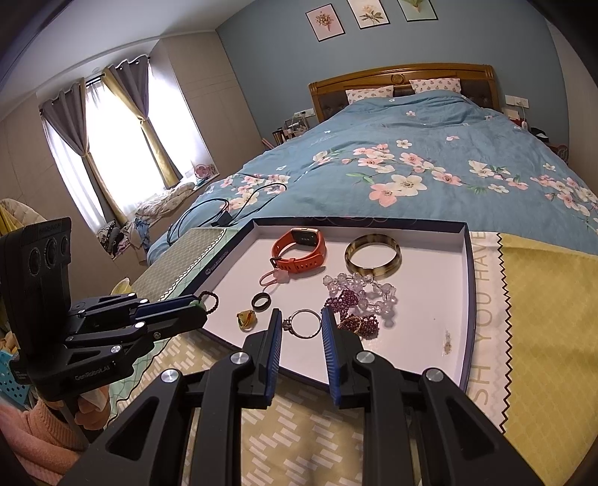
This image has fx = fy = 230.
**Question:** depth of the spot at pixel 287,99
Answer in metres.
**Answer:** about 2.139 m

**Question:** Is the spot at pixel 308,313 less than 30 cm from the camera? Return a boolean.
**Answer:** true

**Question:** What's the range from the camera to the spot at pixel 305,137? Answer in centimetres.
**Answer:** about 138.0 cm

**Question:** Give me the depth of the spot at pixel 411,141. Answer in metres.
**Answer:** about 0.714 m

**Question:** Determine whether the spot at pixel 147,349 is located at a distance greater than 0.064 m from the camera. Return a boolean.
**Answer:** true

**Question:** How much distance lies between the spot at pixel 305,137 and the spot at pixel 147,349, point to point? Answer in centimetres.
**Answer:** about 153.8 cm

